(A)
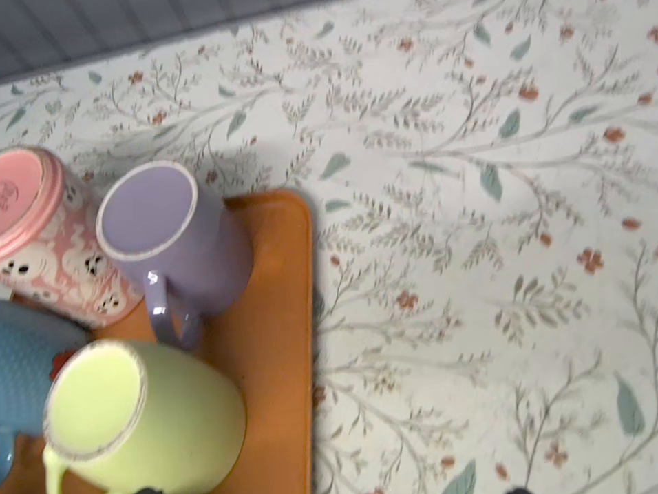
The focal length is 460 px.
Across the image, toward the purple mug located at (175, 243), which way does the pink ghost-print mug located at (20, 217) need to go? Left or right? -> Right
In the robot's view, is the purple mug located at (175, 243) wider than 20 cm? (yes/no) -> No
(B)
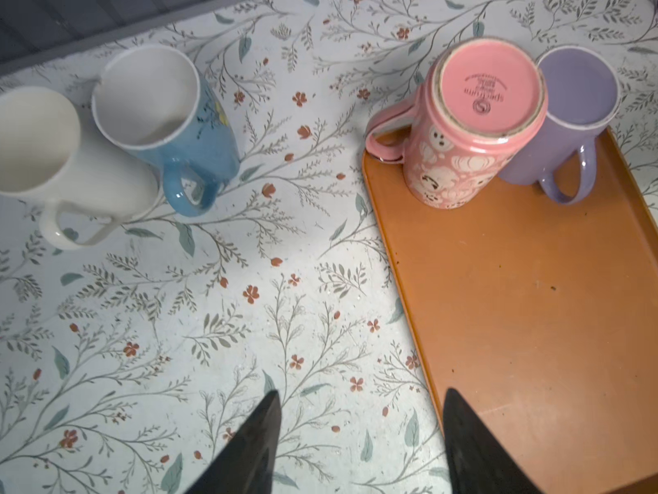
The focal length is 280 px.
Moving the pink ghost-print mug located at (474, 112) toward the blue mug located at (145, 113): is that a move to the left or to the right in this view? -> Left
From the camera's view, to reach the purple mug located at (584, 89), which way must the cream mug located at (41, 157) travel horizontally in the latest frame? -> Right
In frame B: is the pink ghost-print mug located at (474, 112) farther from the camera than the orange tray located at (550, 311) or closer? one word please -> Closer
